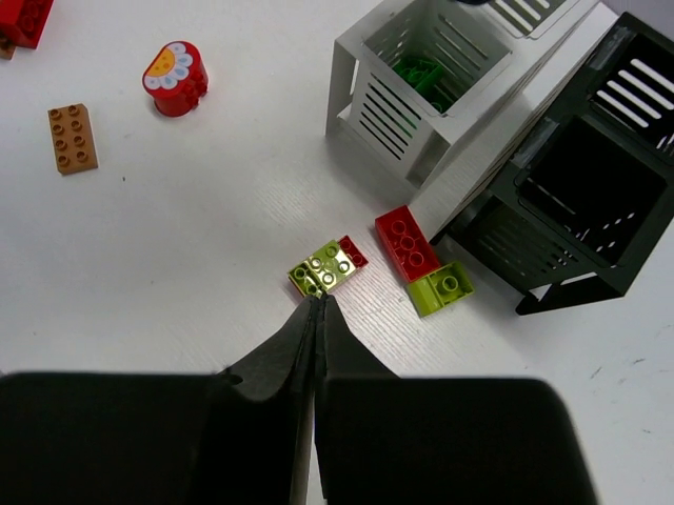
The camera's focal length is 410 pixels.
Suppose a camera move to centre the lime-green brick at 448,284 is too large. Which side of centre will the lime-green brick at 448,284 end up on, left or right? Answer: left
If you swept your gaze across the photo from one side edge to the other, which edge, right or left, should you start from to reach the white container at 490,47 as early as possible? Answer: right
